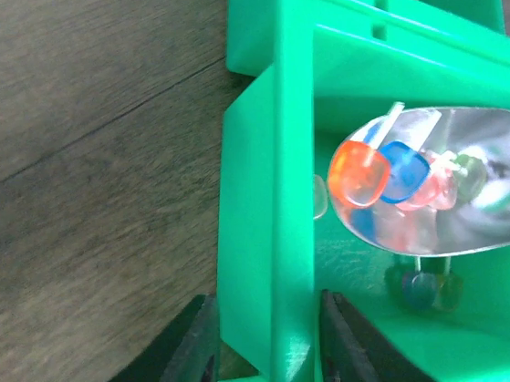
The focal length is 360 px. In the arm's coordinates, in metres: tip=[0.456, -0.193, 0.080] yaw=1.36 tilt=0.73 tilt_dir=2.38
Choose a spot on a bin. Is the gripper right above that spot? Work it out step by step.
Bin: at (335, 76)
Spot straight below the gripper: (269, 314)
Gap right in the picture: about 0.033 m
Gap up in the picture: about 0.080 m
Picture right, in the arm's axes = (cos(yaw), sin(yaw)) = (cos(1.36), sin(1.36)) = (0.209, 0.978)
Picture up, in the arm's axes = (-sin(yaw), cos(yaw)) = (-0.978, 0.209)
Move = gap right * picture right + gap up * picture up = 0.033 * (0.209, 0.978) + 0.080 * (-0.978, 0.209) = (-0.071, 0.049) m
Goal = tip + move = (0.456, -0.193) + (-0.071, 0.049) = (0.385, -0.144) m
Distance to move = sqrt((-0.071)^2 + 0.049^2) = 0.086 m
Lined up (within 0.02 m)? 0.086 >= 0.02, so no
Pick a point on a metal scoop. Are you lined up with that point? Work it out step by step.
Metal scoop: at (502, 160)
Spot straight below the gripper: (269, 314)
Gap right in the picture: about 0.120 m
Gap up in the picture: about 0.054 m
Picture right, in the arm's axes = (cos(yaw), sin(yaw)) = (cos(1.36), sin(1.36)) = (0.209, 0.978)
Picture up, in the arm's axes = (-sin(yaw), cos(yaw)) = (-0.978, 0.209)
Move = gap right * picture right + gap up * picture up = 0.120 * (0.209, 0.978) + 0.054 * (-0.978, 0.209) = (-0.028, 0.129) m
Goal = tip + move = (0.456, -0.193) + (-0.028, 0.129) = (0.428, -0.064) m
Distance to move = sqrt((-0.028)^2 + 0.129^2) = 0.132 m
Lined up (within 0.02 m)? 0.132 >= 0.02, so no
